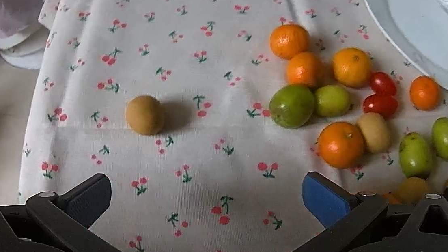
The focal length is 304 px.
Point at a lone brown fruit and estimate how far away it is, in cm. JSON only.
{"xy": [145, 115], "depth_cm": 19.3}
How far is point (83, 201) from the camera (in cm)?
10.9
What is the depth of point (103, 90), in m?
0.225
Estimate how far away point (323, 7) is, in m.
0.274
